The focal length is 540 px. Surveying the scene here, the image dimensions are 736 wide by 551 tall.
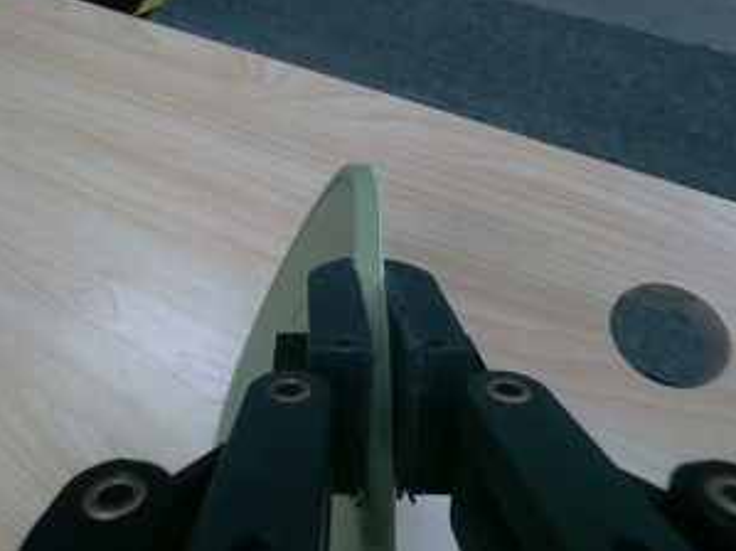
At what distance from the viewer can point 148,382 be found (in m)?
0.237

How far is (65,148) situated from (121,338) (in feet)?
0.435

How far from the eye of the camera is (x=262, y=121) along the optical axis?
12.15 inches

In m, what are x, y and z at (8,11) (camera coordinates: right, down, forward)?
(-0.258, -0.190, 0.357)

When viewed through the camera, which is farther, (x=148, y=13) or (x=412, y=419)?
(x=148, y=13)

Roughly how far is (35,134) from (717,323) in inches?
14.87

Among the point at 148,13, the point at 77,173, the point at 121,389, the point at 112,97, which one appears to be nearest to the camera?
the point at 121,389

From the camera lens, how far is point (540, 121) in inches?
43.05

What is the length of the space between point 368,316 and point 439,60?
1.188 meters

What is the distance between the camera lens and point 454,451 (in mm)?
78

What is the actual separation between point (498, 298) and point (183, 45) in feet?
0.842

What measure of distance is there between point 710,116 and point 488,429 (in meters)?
1.264

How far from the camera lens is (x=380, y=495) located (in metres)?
0.081

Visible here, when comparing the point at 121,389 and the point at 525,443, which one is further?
the point at 121,389

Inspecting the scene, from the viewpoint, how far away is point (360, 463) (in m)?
0.078

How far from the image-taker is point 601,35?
1.203 m

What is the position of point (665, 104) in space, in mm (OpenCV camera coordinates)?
(589, -341, 1114)

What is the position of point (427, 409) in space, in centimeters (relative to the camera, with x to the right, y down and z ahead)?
(0.8, 1.9, 7.8)

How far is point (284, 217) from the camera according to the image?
279 mm

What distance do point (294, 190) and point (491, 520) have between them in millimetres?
238

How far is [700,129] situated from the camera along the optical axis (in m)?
1.085

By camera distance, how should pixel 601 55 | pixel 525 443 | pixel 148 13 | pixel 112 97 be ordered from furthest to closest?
pixel 148 13
pixel 601 55
pixel 112 97
pixel 525 443

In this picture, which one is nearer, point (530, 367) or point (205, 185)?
point (530, 367)
